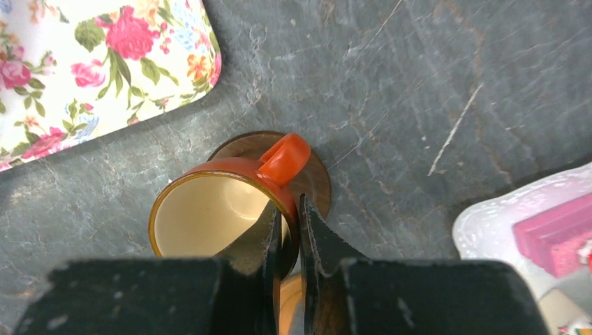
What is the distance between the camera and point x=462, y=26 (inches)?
about 7.3 in
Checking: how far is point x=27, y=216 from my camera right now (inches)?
about 8.0 in
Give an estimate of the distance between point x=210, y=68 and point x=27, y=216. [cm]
about 16.3 cm
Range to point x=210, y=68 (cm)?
about 17.5 cm
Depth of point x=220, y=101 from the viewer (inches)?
about 7.4 in
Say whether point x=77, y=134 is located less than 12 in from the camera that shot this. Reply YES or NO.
YES
